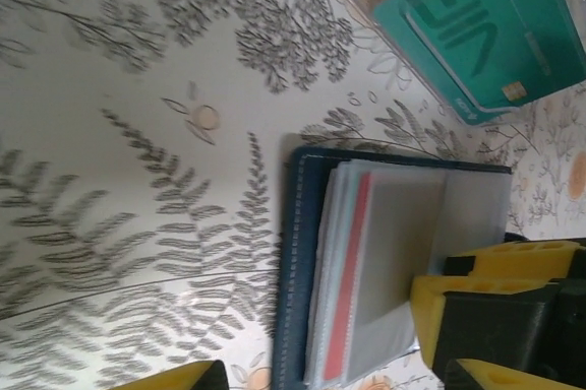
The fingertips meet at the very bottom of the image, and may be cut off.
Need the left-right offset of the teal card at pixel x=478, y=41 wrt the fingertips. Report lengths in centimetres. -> Right 5.8 centimetres
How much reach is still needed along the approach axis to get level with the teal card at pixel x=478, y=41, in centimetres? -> Around 10.6 centimetres
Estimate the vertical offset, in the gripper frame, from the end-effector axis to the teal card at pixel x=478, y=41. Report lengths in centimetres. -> Up 7.2 centimetres
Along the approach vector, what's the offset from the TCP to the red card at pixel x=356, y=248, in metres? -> Around 0.068 metres
